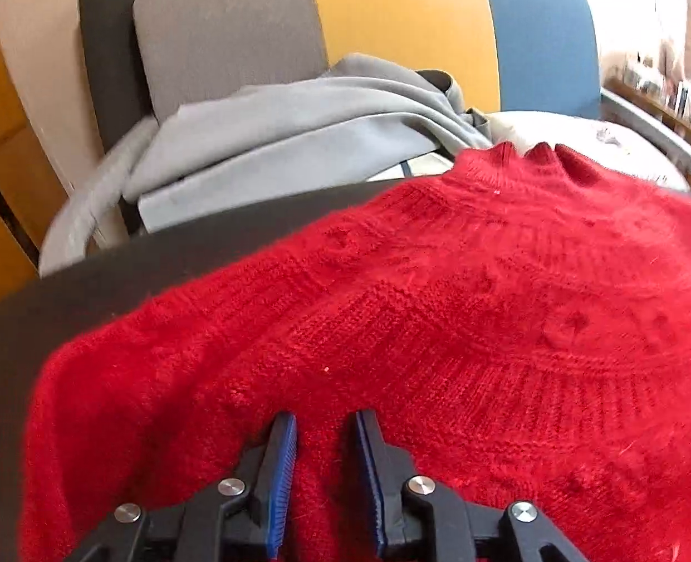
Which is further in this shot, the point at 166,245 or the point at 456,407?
the point at 166,245

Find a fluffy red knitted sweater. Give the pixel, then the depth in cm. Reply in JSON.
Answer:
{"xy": [441, 331], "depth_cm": 11.9}

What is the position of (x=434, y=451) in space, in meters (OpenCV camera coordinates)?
(0.028, 0.050, 0.092)

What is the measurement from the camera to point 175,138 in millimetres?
422

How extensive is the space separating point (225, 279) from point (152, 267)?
64mm

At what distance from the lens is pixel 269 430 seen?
0.323 feet

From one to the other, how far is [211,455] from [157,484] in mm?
23

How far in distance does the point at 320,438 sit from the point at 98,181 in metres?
0.49

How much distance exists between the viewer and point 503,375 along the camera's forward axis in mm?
109

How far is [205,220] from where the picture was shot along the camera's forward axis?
0.20m

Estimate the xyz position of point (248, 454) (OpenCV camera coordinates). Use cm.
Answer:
(-2.6, 4.7, 8.2)

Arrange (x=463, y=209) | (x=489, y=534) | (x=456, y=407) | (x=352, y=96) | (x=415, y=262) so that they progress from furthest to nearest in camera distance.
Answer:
1. (x=352, y=96)
2. (x=463, y=209)
3. (x=415, y=262)
4. (x=456, y=407)
5. (x=489, y=534)

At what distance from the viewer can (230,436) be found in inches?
3.77

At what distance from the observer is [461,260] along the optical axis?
5.58 inches

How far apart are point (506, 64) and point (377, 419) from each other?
823mm

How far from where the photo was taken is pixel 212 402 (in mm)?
100

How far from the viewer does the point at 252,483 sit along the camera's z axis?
7.0 centimetres
